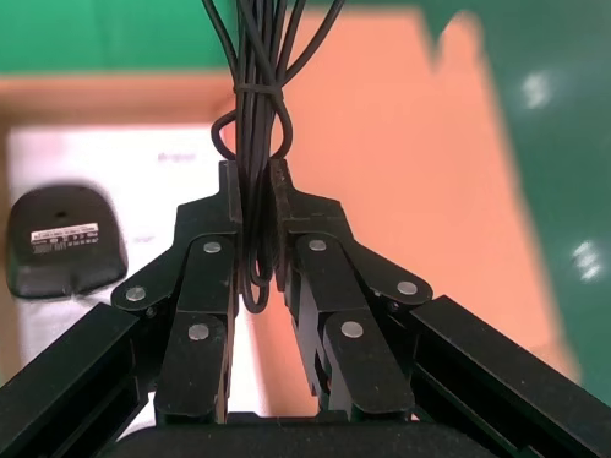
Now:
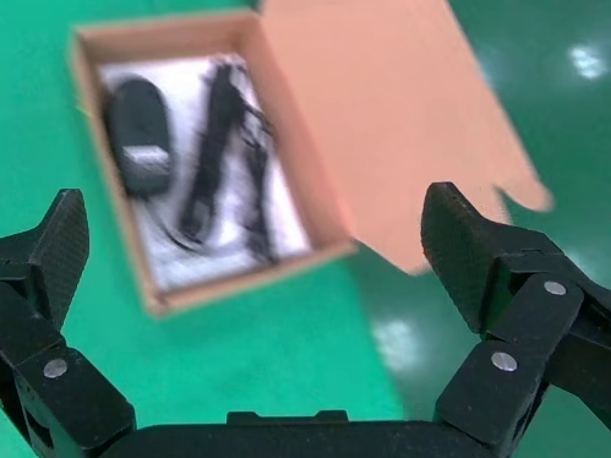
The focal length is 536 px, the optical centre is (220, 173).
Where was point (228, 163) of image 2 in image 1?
hidden
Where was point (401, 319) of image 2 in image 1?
out of view
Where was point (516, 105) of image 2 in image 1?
[546, 229]
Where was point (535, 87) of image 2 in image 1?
[573, 209]
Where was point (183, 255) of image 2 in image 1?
hidden
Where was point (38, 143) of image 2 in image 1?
out of view
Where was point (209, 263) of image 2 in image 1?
hidden
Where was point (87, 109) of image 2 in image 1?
out of view
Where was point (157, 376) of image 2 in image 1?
out of view
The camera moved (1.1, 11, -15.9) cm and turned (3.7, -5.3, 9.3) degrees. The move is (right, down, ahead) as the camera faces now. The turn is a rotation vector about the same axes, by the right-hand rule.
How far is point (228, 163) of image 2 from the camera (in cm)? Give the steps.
Match in image 1: hidden, so can't triangulate
Depth by eye: about 50.2 cm
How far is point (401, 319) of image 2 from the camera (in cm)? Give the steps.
Match in image 1: out of view, so can't triangulate
Depth by eye: about 50.7 cm
